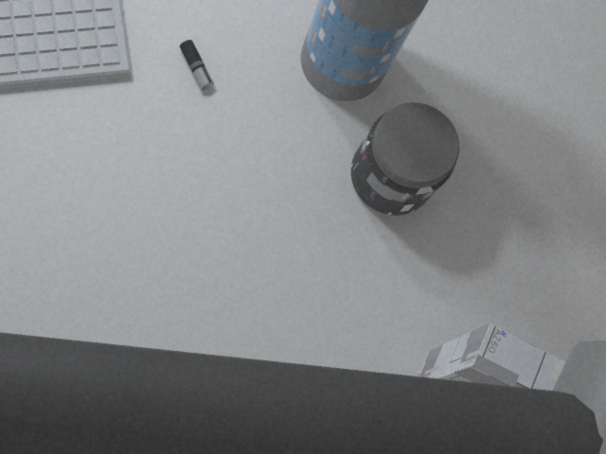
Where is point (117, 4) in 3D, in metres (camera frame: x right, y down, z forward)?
(-0.180, -0.217, 0.916)

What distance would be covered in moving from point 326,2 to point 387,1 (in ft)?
0.28

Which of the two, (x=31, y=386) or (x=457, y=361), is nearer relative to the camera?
(x=31, y=386)

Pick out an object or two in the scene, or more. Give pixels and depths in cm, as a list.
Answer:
- battery [196, 64]: 91.2 cm

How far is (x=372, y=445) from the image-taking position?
0.38 m

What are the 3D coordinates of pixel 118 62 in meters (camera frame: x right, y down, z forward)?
(-0.176, -0.157, 0.900)

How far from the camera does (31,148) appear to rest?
880mm

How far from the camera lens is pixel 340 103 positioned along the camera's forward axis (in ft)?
3.09

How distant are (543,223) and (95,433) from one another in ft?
2.20

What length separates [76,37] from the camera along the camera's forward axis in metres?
0.90

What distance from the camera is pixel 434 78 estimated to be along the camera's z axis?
96.5cm

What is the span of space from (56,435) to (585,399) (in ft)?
0.76

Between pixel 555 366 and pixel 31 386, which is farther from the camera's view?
pixel 555 366

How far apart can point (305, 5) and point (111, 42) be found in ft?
0.66

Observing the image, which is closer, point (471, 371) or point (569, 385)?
point (569, 385)

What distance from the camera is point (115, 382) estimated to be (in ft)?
1.20

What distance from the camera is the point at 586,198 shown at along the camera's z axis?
0.96 metres

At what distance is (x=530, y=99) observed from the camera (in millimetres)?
976
